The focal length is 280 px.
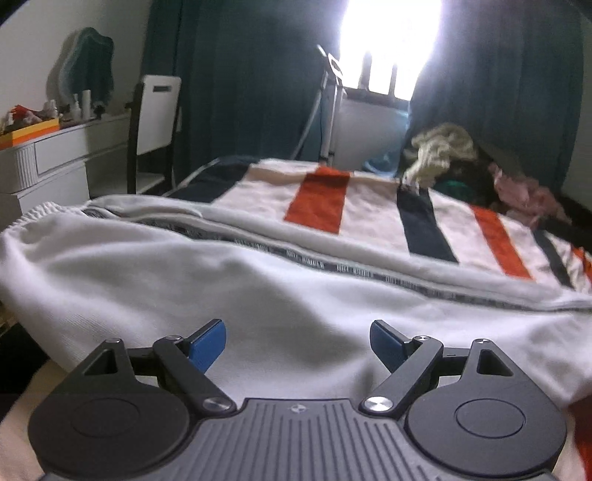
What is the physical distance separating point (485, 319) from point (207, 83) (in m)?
1.810

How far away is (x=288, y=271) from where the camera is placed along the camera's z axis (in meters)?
0.239

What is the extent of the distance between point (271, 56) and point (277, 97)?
271 mm

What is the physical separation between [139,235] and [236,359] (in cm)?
15.2

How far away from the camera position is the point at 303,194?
0.503m

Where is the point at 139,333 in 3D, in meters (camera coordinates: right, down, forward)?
(-0.108, 0.051, 0.161)

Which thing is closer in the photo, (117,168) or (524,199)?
(524,199)

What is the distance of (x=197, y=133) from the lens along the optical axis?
1.578m

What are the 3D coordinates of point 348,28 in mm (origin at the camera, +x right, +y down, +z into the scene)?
(309, -1410, 1241)

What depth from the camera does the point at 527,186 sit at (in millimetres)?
1068

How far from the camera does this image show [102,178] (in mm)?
1124

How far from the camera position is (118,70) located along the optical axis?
1.118 m

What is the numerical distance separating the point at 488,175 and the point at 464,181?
171 millimetres

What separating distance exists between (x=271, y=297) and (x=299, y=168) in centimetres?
43.9

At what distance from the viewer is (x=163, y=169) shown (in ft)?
4.315

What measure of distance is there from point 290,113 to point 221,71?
526 mm

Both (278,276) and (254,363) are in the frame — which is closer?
(254,363)

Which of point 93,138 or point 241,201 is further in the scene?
point 93,138

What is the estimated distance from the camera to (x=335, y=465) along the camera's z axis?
4.2cm

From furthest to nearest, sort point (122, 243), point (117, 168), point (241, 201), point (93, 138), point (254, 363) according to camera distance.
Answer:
point (117, 168) → point (93, 138) → point (241, 201) → point (122, 243) → point (254, 363)

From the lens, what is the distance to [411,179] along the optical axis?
1209 mm

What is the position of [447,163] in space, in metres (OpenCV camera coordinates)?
(0.727, -0.464, 1.153)

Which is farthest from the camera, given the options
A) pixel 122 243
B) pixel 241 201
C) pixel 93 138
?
pixel 93 138
